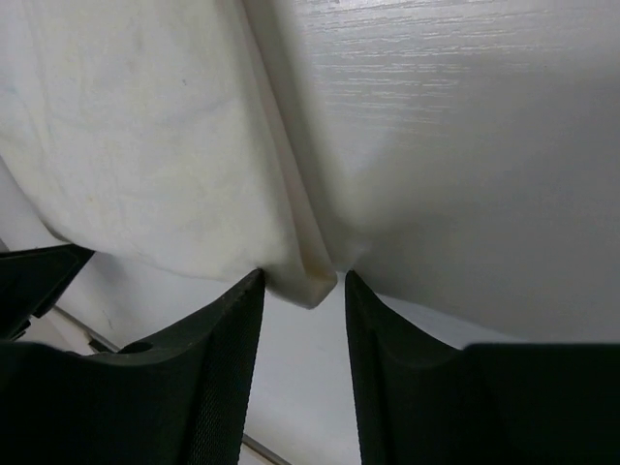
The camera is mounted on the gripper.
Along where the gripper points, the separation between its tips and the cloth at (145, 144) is 5.1 centimeters.
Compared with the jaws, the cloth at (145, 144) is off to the left.
